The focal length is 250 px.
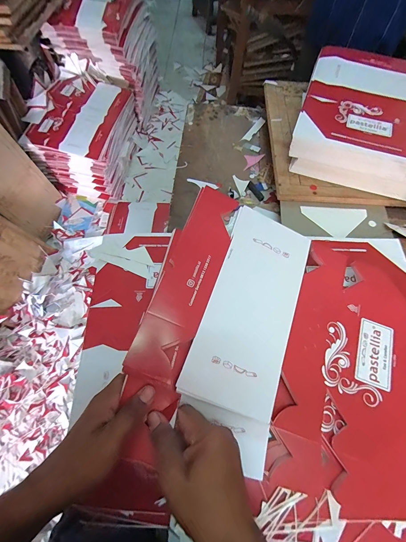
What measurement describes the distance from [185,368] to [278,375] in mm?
121

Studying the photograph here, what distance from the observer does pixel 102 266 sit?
1.467ft

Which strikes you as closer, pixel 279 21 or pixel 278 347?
pixel 278 347

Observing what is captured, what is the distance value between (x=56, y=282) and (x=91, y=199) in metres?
0.56

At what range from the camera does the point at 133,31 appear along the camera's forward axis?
53.04 inches

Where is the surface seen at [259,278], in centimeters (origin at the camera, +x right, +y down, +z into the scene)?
(8.1, 1.1, 36.4)

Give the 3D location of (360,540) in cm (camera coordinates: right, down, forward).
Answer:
(18.5, 31.6, 29.7)

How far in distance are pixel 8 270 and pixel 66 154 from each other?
23.95 inches

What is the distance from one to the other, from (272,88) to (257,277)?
590 mm

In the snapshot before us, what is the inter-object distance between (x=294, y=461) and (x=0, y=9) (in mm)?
1574

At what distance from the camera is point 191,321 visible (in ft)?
1.04

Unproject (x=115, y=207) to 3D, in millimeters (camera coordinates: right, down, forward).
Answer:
(-423, -308, 1233)

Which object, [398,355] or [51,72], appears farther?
[51,72]

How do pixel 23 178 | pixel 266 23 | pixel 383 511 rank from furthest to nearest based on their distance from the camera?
pixel 266 23 → pixel 23 178 → pixel 383 511

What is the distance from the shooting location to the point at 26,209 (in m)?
1.23

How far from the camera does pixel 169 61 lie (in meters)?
2.10

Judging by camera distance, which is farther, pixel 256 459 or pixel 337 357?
pixel 337 357

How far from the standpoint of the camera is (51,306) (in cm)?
118.9

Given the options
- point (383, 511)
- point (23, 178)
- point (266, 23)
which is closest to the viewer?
point (383, 511)

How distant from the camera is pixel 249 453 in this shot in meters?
0.31

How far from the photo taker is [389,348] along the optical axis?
357mm

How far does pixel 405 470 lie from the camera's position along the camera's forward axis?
1.013 feet

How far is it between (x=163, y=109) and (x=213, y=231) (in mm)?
1849
